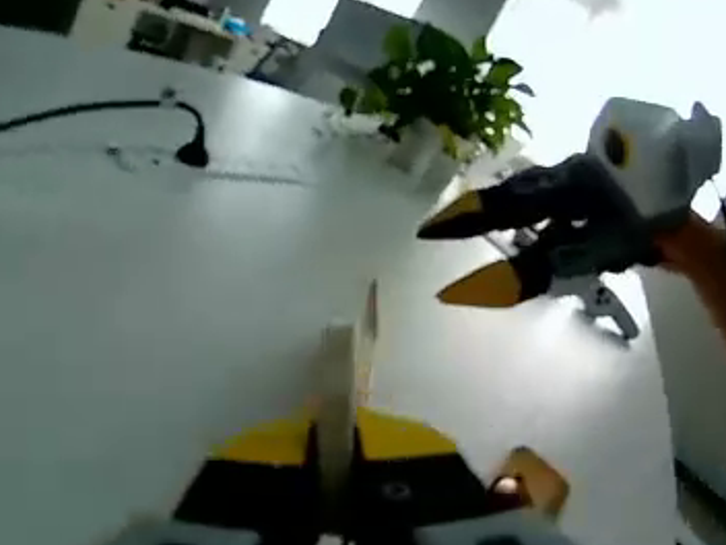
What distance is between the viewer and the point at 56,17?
2095 millimetres

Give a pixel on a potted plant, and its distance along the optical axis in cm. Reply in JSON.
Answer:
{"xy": [444, 89], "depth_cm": 88.3}

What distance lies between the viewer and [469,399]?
0.309 meters

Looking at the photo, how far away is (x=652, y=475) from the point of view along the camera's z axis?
0.314 m

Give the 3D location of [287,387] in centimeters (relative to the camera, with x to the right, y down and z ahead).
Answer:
(-4.2, 6.5, 23.6)

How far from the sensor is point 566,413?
352mm

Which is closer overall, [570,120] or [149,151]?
[149,151]

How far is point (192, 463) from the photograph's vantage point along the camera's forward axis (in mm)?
165

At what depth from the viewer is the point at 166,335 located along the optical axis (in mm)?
219

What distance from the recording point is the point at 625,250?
230 mm

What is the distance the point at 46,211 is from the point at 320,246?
0.250 metres

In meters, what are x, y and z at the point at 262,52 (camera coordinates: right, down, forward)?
(-0.746, -1.642, 2.885)

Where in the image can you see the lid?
[339,364]

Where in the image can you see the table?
(479,250)

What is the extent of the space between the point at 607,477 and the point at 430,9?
9.718 feet

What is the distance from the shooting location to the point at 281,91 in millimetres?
1130

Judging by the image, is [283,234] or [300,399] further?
[283,234]

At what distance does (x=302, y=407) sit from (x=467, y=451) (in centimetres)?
11.1

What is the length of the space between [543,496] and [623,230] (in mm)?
170

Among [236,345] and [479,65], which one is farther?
[479,65]
